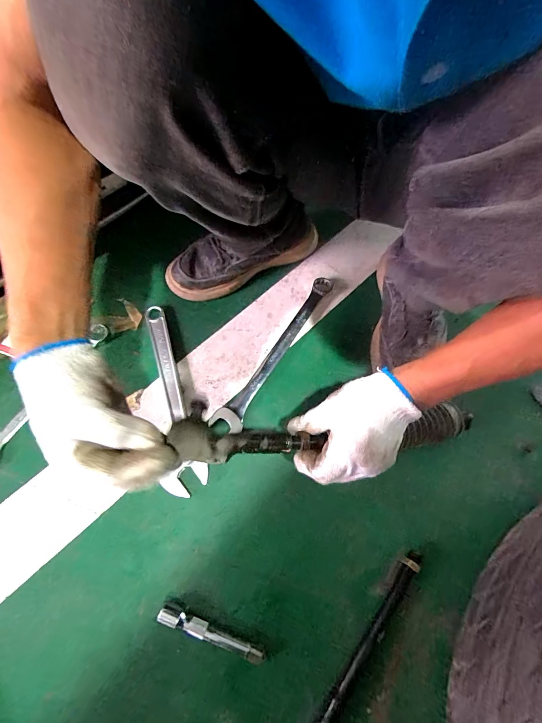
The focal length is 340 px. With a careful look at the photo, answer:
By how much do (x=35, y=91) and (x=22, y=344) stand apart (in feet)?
0.617

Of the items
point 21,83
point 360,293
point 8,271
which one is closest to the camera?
point 21,83

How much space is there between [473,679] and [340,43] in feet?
1.651

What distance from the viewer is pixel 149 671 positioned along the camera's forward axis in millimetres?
374

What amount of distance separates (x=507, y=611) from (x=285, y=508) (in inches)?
9.67

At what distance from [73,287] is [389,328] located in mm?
396

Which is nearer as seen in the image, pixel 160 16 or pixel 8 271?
pixel 160 16

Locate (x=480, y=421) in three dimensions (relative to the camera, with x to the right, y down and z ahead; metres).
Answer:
(0.302, 0.086, 0.487)

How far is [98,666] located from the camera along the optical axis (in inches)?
14.66

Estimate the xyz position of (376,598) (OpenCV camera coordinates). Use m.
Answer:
(0.125, 0.280, 0.400)

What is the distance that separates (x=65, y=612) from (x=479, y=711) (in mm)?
431

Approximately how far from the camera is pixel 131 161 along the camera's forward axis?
205 millimetres

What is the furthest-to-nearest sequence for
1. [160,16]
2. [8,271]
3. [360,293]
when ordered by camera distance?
[360,293]
[8,271]
[160,16]

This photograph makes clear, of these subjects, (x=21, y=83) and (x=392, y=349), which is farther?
(x=392, y=349)

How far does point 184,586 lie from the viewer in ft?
1.327

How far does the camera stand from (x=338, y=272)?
1.930 ft

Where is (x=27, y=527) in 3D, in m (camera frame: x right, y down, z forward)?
(-0.303, 0.206, 0.421)

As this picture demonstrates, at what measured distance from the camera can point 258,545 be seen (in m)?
0.431

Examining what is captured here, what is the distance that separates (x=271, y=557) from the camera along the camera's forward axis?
16.78 inches

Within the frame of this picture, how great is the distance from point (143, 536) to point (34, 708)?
0.183 m

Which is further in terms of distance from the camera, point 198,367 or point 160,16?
point 198,367

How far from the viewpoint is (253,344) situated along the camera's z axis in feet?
1.773

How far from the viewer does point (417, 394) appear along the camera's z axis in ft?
1.055
